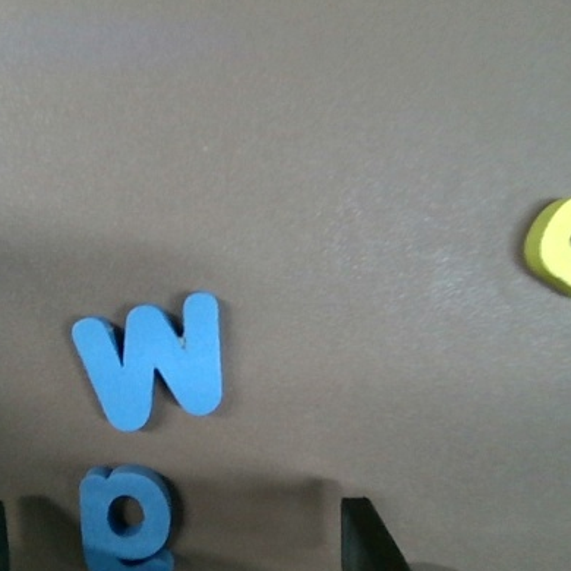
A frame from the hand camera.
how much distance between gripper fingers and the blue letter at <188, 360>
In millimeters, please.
approximately 48 millimeters
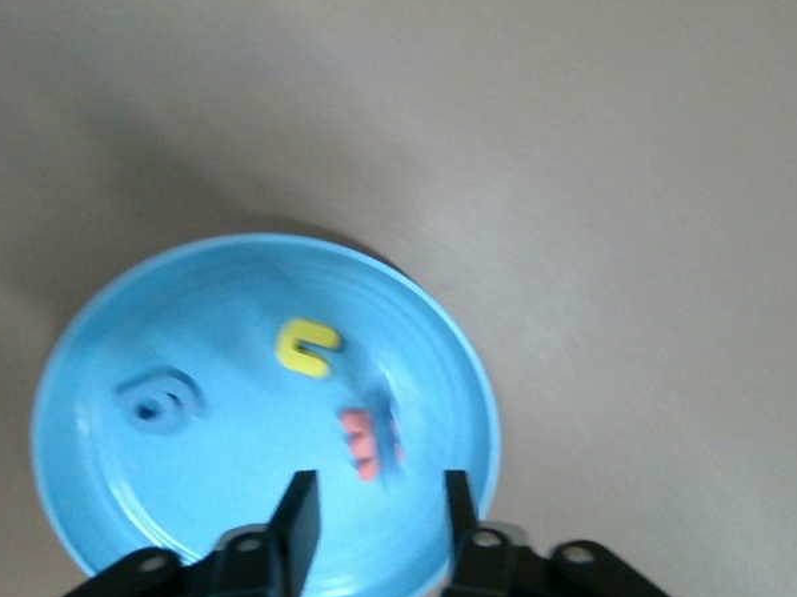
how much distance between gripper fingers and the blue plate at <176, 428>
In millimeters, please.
approximately 122 millimeters
